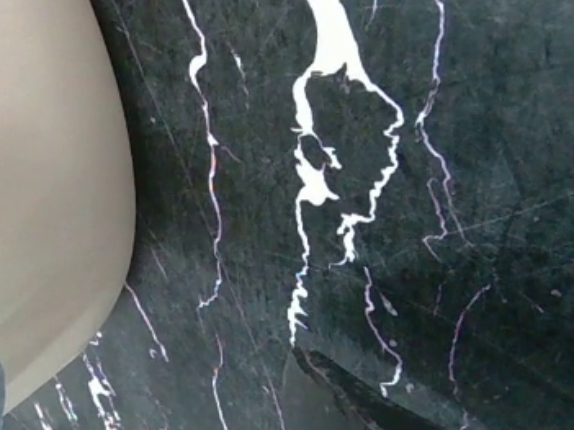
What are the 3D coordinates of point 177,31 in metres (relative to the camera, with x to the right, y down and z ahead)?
(-0.024, -0.039, 0.155)

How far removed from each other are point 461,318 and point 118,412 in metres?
0.19

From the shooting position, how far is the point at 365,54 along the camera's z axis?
0.13m

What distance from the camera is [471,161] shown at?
4.80 inches

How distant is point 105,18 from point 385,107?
79 mm

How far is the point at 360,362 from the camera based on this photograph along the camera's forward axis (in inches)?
6.41

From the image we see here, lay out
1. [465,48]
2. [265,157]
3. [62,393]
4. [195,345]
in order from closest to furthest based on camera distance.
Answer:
[465,48] → [265,157] → [195,345] → [62,393]

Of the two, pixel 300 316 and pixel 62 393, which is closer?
pixel 300 316

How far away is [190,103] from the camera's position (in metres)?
0.16

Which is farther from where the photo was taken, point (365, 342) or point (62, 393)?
point (62, 393)

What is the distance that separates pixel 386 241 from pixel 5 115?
0.271 feet

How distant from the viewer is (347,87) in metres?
0.13

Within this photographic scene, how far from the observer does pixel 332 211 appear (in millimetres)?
148

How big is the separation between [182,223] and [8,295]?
0.05m

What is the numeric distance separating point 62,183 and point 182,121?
0.104ft

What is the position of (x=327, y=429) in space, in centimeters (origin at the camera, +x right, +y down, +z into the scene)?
(0.6, 3.5, 11.6)

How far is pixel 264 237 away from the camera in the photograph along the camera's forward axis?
0.544ft

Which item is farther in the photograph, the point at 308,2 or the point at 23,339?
the point at 23,339

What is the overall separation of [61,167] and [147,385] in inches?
4.57

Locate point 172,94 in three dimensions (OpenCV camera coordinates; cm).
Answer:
(-2.7, -2.8, 16.6)

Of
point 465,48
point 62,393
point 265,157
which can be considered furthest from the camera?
point 62,393

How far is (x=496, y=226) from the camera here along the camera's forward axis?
12.4 centimetres

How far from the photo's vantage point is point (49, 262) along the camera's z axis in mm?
166
